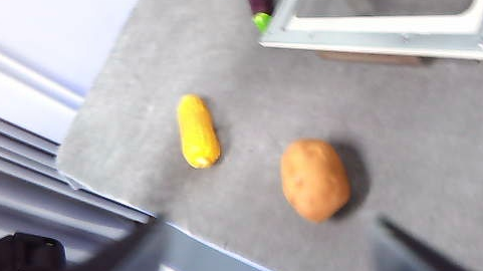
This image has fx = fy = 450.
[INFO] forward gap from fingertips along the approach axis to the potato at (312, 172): 28 cm
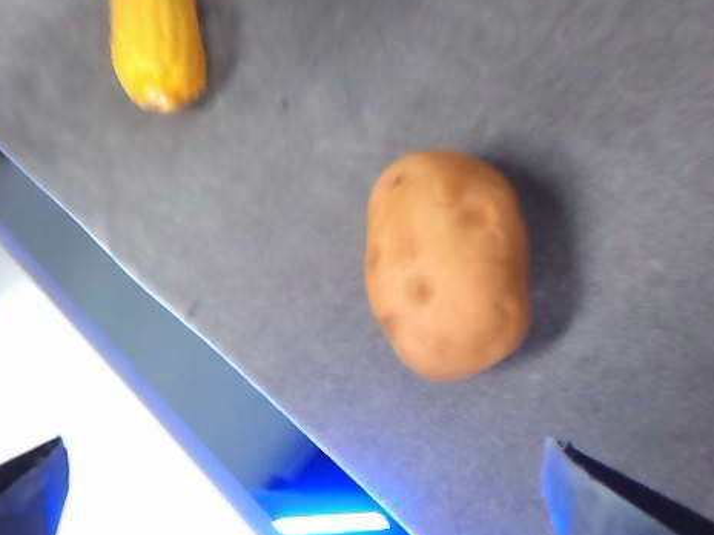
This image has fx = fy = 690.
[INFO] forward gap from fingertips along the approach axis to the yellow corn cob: 28 cm
